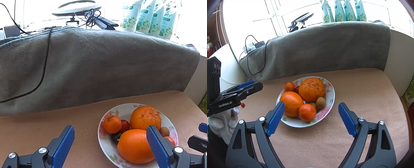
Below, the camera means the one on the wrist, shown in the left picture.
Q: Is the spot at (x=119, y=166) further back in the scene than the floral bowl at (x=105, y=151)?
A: Nope.
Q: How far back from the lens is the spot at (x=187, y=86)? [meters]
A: 0.428 m.
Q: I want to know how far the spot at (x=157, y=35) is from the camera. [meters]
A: 0.439 m.
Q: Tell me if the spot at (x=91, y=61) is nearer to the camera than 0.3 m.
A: Yep.
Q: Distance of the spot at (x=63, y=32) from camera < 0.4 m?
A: Yep.
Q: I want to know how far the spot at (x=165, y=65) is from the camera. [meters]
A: 0.303 m.
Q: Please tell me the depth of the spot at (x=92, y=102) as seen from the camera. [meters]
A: 0.294 m.
